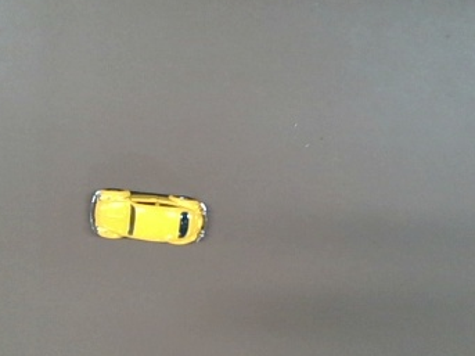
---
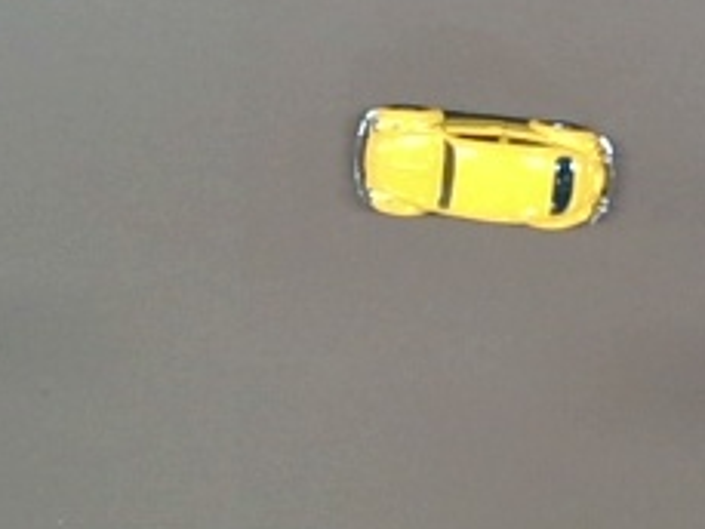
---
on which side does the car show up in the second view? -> Right
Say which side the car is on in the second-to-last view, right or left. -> Left
